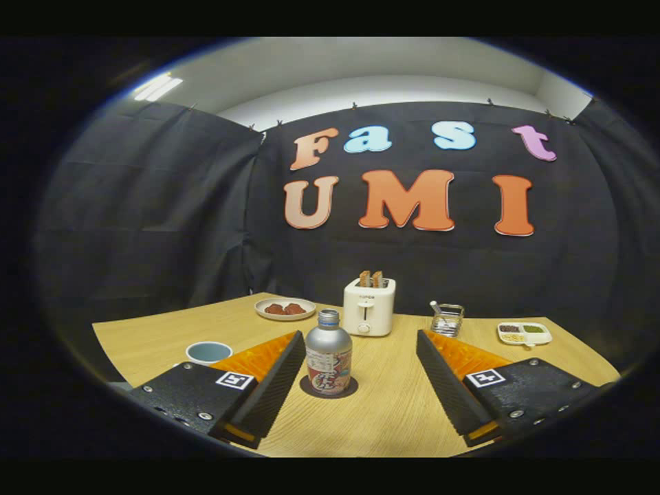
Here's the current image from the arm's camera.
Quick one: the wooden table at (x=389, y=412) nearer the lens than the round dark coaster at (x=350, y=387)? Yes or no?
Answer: Yes.
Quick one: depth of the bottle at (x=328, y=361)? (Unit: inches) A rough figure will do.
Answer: 10 inches.
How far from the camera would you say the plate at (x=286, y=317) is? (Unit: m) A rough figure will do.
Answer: 0.66 meters.
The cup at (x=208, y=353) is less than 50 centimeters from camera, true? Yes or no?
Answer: Yes.
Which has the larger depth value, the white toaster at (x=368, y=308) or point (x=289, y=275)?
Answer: Point (x=289, y=275).
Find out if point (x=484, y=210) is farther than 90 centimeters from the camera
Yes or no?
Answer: No.
